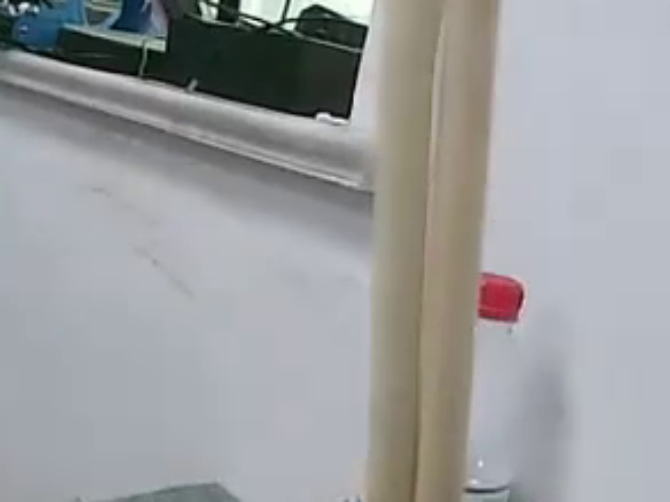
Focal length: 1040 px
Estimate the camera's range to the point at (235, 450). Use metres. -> 0.687 meters
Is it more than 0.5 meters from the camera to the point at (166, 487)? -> yes
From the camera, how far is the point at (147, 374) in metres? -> 0.767 meters
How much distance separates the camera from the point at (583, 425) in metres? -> 0.494 meters
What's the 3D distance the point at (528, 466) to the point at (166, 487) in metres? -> 0.318 meters
